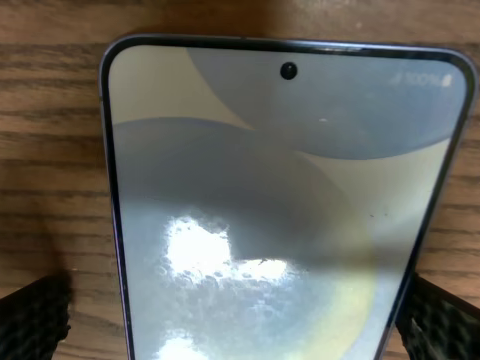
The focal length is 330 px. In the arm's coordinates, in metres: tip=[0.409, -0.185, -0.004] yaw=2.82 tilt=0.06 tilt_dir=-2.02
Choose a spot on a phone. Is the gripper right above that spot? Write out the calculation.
Phone: at (281, 140)
Going straight down, the gripper lands at: (220, 295)
Error right in the image ≈ 0.013 m
Error up in the image ≈ 0.050 m
Image right, in the arm's axes = (cos(yaw), sin(yaw)) = (cos(2.82), sin(2.82)) = (-0.949, 0.316)
Image up, in the arm's axes = (-sin(yaw), cos(yaw)) = (-0.316, -0.949)
Move = error right * image right + error up * image up = 0.013 * (-0.949, 0.316) + 0.050 * (-0.316, -0.949) = (-0.028, -0.043) m
Target = tip + move = (0.409, -0.185) + (-0.028, -0.043) = (0.381, -0.228) m
Length of the move = sqrt((-0.028)^2 + (-0.043)^2) = 0.051 m
Lined up (within 0.02 m)? 0.051 >= 0.02, so no
